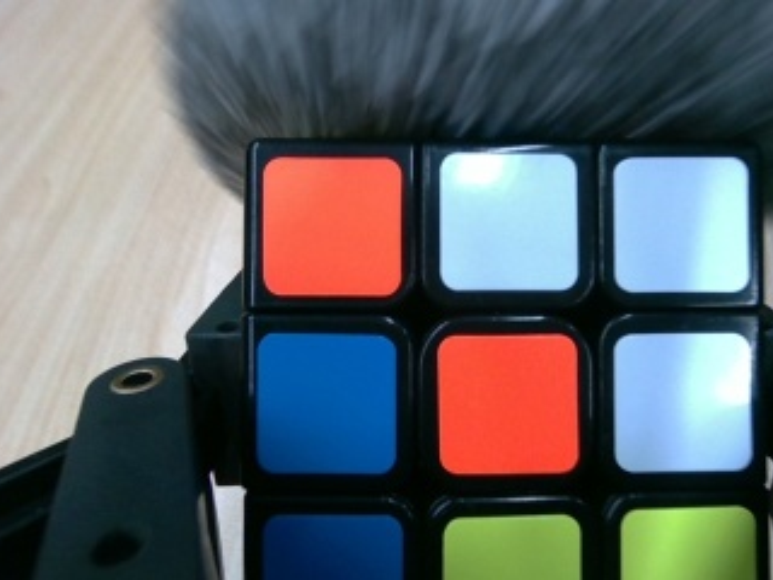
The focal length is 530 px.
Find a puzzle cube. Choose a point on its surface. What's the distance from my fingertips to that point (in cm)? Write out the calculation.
Where the fingertips would meet: pixel (481, 299), depth ≈ 11.2 cm
Puzzle cube: pixel (508, 363), depth ≈ 6.9 cm
Ahead = object depth - fingertip depth = 6.9 - 11.2 = -4.3 cm
Right of the fingertips ≈ 0.0 cm
Down from the fingertips ≈ 0.8 cm
Distance = √(ahead² + right² + down²) = √((-4.3)² + 0.0² + 0.8²) = 4.4 cm
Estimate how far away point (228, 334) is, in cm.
7.5
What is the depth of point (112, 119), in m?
0.259
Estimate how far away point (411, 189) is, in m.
0.070
